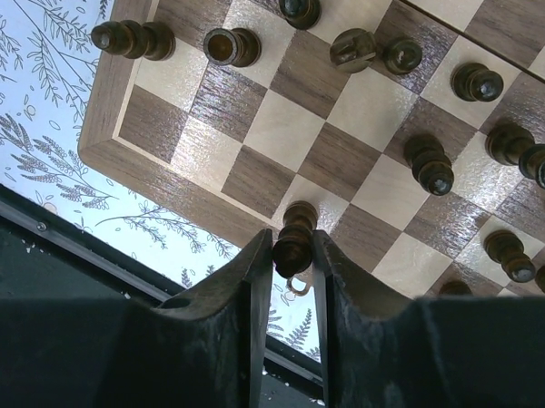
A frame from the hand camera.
(1) If this image were split down the middle into two tiles, which tile would lack the dark brown pawn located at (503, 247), right or left?
Solution: Left.
(2) Turning the picture 90 degrees anticlockwise into portrait, which half would hold the dark brown pawn, the bottom or top?
Solution: Top.
